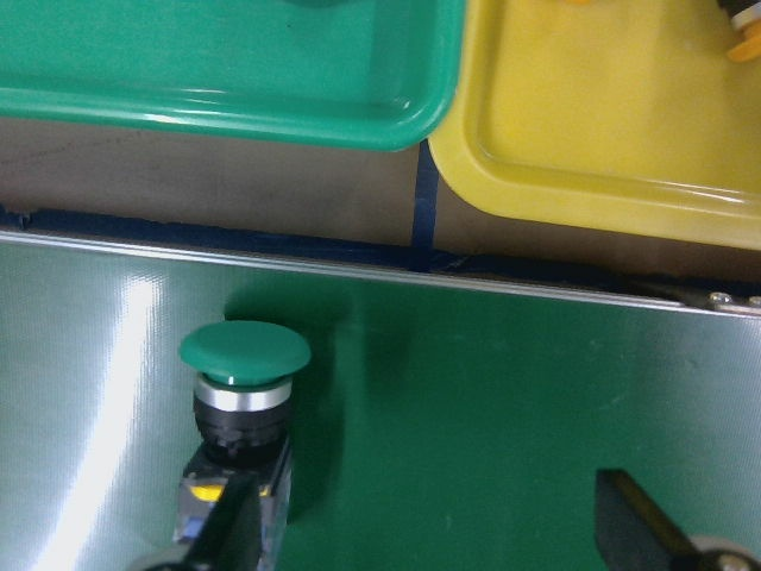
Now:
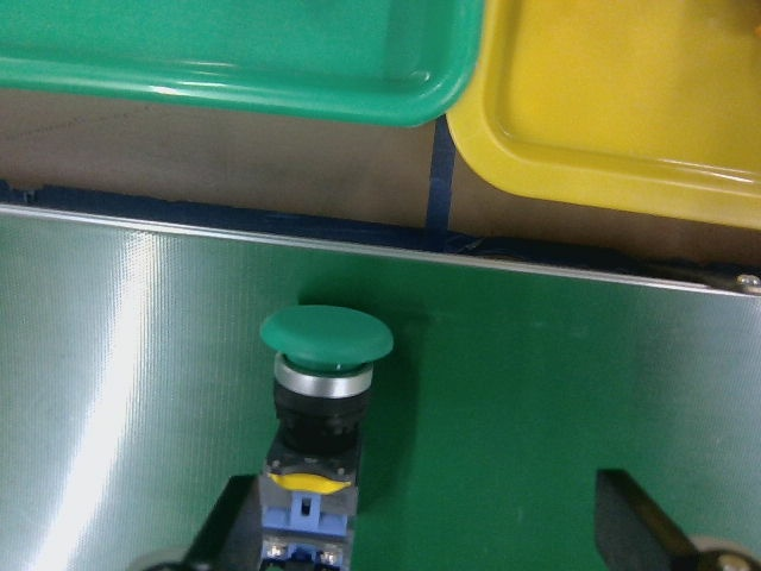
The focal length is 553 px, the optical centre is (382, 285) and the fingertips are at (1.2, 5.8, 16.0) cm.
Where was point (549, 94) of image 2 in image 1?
[530, 117]
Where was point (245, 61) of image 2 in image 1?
[236, 88]
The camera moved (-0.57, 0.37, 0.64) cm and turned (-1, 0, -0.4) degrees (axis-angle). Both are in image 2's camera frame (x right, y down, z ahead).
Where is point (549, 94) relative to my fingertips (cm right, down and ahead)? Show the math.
In image 1: (530, 117)
Lens distortion: small
Corrected for the turn = (530, 117) rotated by (1, 0, 0.4) degrees = (532, 107)
Shift in x = 532 - 549 = -17 px
Pixels from centre = 532 - 382 = 150 px
Depth = (focal length × move right - pixels from centre × move ahead) / shift = (553 × (-0.57) - 150 × 0.64) / (-17) = (-315.21 - 96) / (-17) = -411.21 / (-17) = 24.2 cm
Right of the camera = (x - centre x) × depth / focal length = (549 - 382) × 24.2 / 553 = 7.3 cm
Down from the camera = (y - centre y) × depth / focal length = (94 - 285) × 24.2 / 553 = -8.4 cm
Offset = (right, down, depth) - fingertips = (7.3, -8.4, 24.2) - (1.2, 5.8, 16.0) = (6.1, -14.2, 8.2) cm
Between the fingers? no
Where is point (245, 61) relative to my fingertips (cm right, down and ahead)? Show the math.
In image 1: (236, 88)
Lens distortion: small
Corrected for the turn = (236, 88) rotated by (1, 0, 0.4) degrees = (236, 76)
Shift in y = 76 - 61 = 15 px
Pixels from centre = 76 - 285 = -209 px
Depth = (focal length × move down - pixels from centre × move ahead) / shift = (553 × 0.37 - (-209) × 0.64) / 15 = (204.61 - (-133.76)) / 15 = 338.37 / 15 = 22.6 cm
Right of the camera = (x - centre x) × depth / focal length = (245 - 382) × 22.6 / 553 = -5.6 cm
Down from the camera = (y - centre y) × depth / focal length = (61 - 285) × 22.6 / 553 = -9.2 cm
Offset = (right, down, depth) - fingertips = (-5.6, -9.2, 22.6) - (1.2, 5.8, 16.0) = (-6.8, -15.0, 6.6) cm
Between the fingers? no
